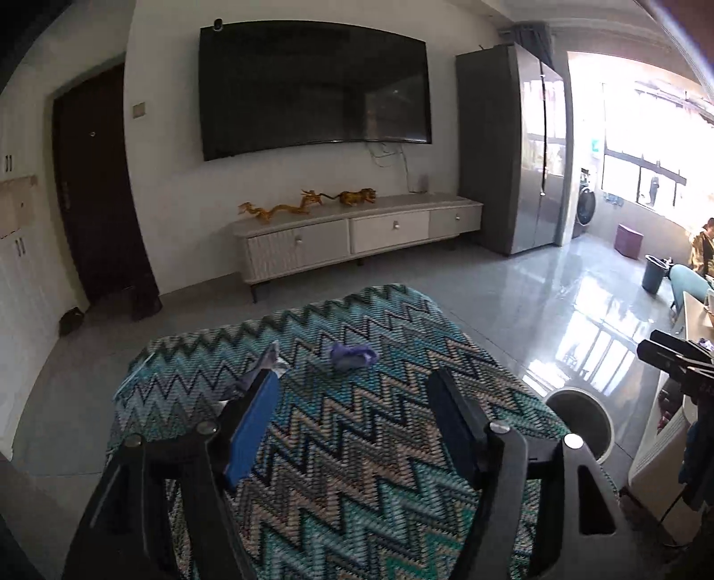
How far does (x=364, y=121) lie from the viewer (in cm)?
150.0

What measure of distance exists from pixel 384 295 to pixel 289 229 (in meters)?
0.990

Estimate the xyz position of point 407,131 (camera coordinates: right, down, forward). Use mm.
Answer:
(383, -1198, 1650)

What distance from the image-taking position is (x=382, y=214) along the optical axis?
1.610 meters

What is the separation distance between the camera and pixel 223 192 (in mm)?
1359

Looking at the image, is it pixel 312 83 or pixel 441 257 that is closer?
pixel 312 83

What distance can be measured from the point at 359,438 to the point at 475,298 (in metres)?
1.330

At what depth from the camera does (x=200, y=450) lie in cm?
6.3

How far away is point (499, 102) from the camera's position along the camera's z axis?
1415 mm

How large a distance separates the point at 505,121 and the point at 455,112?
49.4 cm

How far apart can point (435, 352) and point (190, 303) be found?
5.178 ft

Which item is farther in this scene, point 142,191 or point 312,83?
point 312,83

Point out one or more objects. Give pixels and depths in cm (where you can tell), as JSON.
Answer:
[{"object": "silvery foil wrapper", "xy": [267, 364]}, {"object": "crumpled purple wad", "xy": [352, 354], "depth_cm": 37.5}, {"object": "zigzag-patterned cloth", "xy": [357, 446], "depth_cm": 28.1}]

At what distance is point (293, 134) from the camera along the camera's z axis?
4.454 feet

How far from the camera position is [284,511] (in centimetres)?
21.0

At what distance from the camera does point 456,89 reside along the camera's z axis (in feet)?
5.487

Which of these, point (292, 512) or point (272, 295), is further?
point (272, 295)

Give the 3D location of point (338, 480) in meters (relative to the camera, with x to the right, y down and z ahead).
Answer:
(-0.016, 0.189, 0.244)
